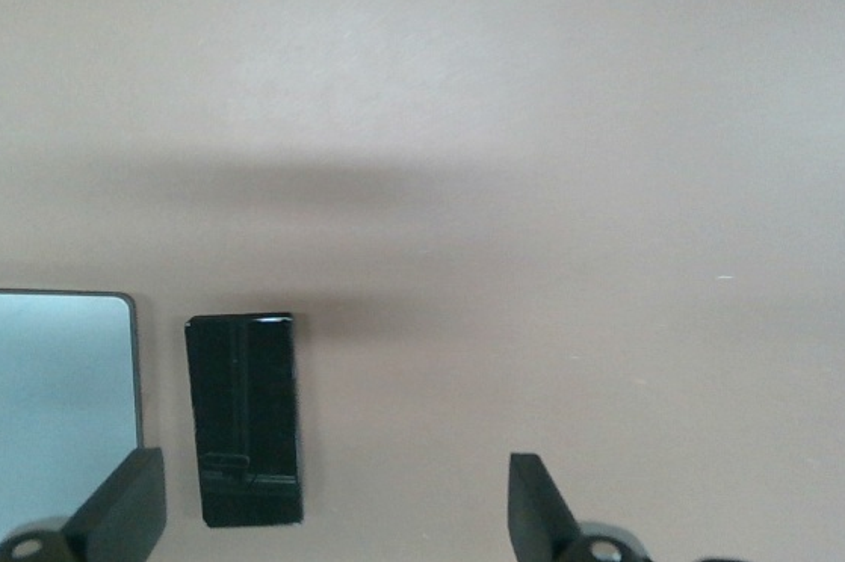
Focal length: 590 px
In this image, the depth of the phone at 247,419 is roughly 0.409 meters.
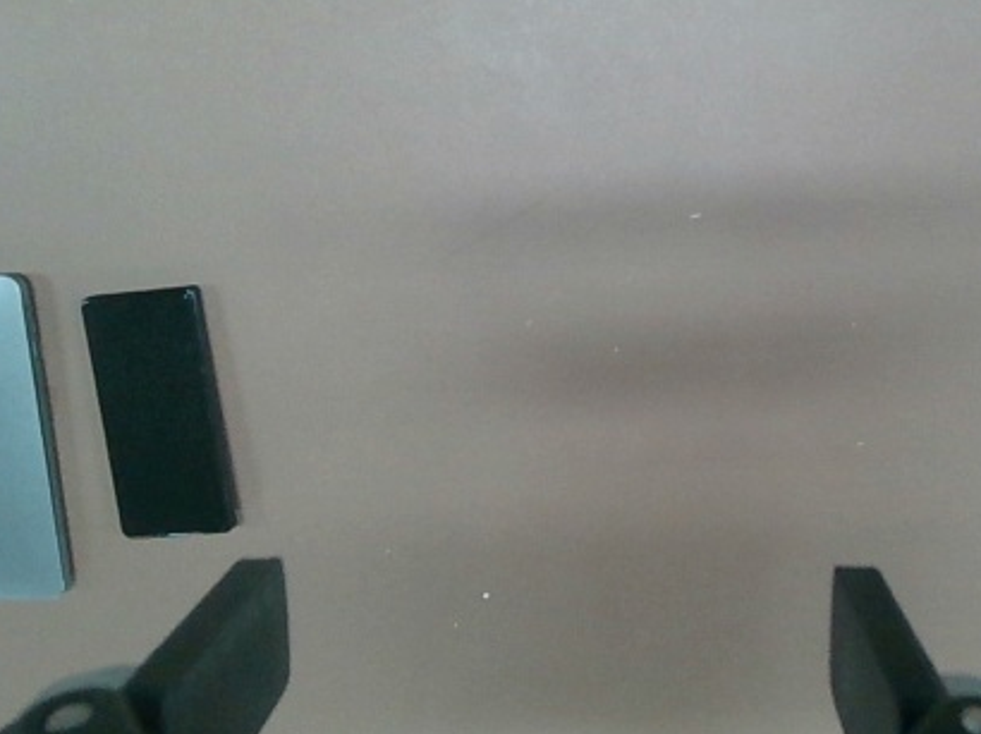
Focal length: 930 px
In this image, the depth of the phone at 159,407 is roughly 0.571 meters.
